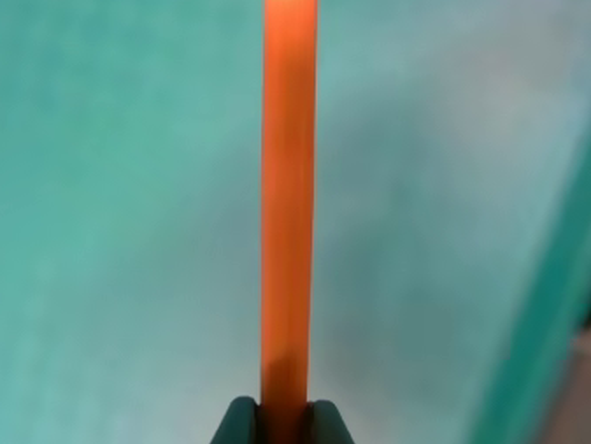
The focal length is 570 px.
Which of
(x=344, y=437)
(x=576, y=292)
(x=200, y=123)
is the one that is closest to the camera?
(x=344, y=437)

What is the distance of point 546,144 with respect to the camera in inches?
8.06

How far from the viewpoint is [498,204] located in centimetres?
21.0

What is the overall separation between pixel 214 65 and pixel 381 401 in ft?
0.485

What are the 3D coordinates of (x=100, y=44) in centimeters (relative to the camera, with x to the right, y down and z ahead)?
(-8.0, -7.2, 23.0)

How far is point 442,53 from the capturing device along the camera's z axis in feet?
0.682

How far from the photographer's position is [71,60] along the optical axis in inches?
9.20

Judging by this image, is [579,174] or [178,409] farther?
[178,409]

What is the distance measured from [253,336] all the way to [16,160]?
5.03 inches

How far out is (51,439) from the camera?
25.6 centimetres

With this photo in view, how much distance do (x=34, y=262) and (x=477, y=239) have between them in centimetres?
18.7

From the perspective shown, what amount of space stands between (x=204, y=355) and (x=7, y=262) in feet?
0.324

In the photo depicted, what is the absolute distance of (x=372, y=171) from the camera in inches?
8.55

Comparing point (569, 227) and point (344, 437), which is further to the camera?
point (569, 227)

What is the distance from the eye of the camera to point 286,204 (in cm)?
7.9

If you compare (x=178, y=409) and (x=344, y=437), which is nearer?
(x=344, y=437)

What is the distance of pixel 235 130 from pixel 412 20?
78mm

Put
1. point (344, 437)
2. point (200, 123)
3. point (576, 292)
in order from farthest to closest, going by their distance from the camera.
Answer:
point (200, 123) → point (576, 292) → point (344, 437)

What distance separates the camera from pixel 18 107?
24.1 cm

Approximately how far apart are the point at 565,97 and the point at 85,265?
20.0cm

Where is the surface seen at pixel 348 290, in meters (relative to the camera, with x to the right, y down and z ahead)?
(0.021, 0.027, 0.224)

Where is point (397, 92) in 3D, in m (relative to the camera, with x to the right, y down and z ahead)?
(0.038, -0.048, 0.212)

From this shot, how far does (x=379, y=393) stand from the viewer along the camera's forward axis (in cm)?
22.7
